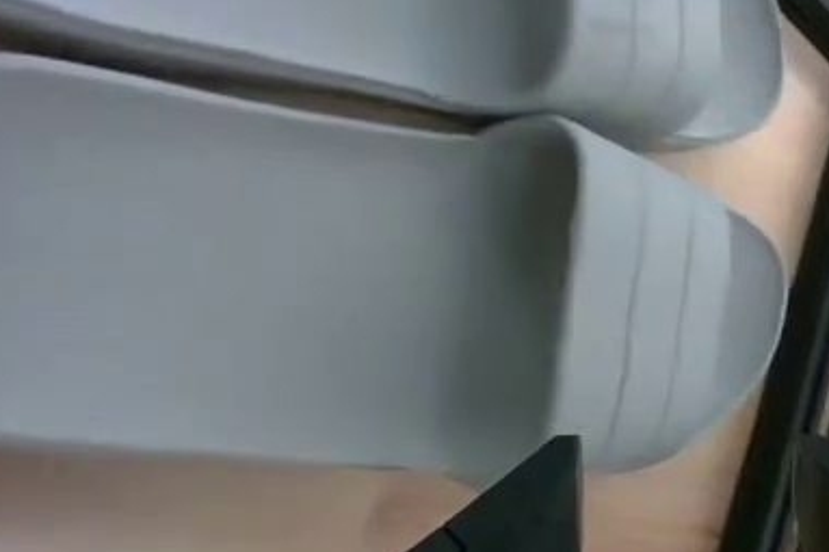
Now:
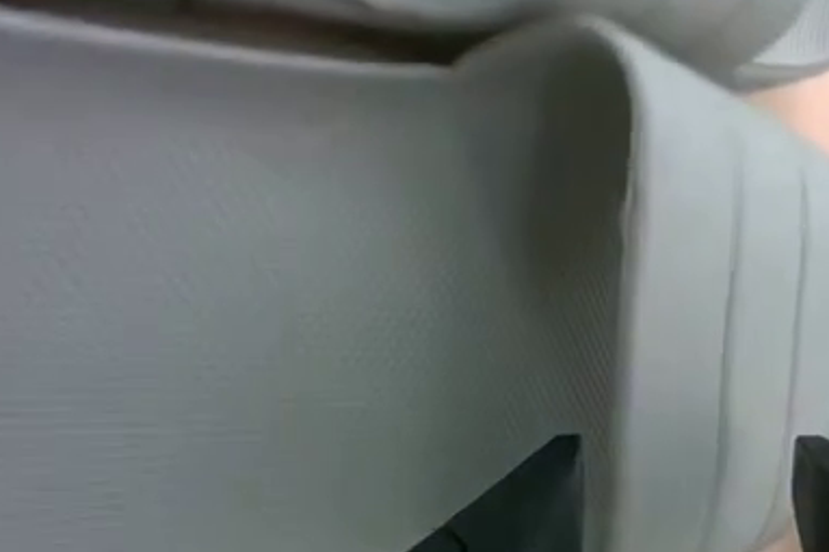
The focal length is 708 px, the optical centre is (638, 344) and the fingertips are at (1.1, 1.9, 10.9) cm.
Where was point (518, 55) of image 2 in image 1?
[514, 136]
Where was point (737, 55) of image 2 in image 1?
[657, 133]
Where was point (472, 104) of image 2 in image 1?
[485, 165]
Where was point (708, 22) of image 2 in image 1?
[637, 115]
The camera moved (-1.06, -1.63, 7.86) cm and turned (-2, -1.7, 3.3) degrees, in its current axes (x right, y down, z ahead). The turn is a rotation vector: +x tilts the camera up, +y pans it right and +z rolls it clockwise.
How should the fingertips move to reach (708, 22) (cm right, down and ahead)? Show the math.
In image 1: (637, 115)
Lens distortion: small
With the camera's turn undone = (637, 115) rotated by (2, 1.7, -3.3) degrees = (644, 87)
Shift in y = 87 - 22 = 65 px
Pixels from centre = 87 - 344 = -257 px
Depth = (focal length * move down - pixels from centre * move ahead) / shift = (708 * (-1.63) - (-257) * 7.86) / 65 = (-1154.04 - (-2020.02)) / 65 = 865.98 / 65 = 13.3 cm
Right of the camera = (x - centre x) * depth / focal length = (708 - 638) * 13.3 / 708 = 1.3 cm
Down from the camera = (y - centre y) * depth / focal length = (22 - 344) * 13.3 / 708 = -6.0 cm
Offset = (right, down, depth) - fingertips = (1.3, -6.0, 13.3) - (1.1, 1.9, 10.9) = (0.2, -7.9, 2.4) cm
Would the fingertips close on that exact spot? no
